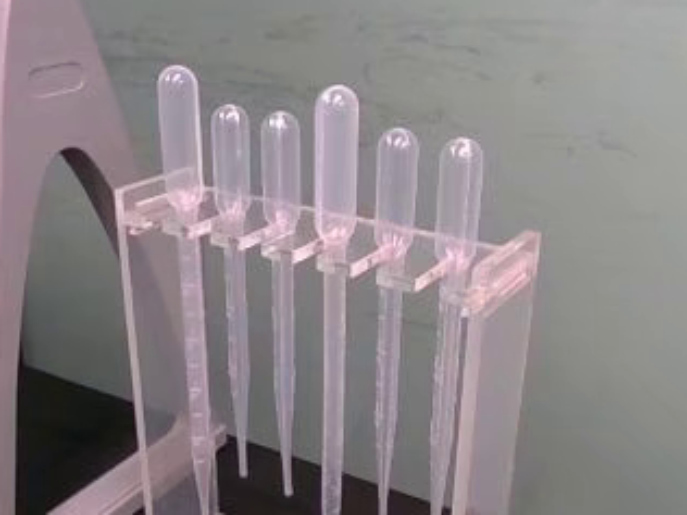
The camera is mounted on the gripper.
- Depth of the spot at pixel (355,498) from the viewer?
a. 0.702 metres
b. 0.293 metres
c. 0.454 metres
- c. 0.454 metres
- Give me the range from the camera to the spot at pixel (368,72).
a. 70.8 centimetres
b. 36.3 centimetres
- a. 70.8 centimetres
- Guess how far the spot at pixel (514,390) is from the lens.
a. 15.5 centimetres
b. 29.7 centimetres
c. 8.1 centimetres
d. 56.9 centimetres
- b. 29.7 centimetres
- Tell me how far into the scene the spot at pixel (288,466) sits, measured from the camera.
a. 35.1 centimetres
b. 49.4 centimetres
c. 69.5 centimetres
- a. 35.1 centimetres
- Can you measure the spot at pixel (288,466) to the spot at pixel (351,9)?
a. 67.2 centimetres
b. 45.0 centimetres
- b. 45.0 centimetres
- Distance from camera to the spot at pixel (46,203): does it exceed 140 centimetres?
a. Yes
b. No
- b. No
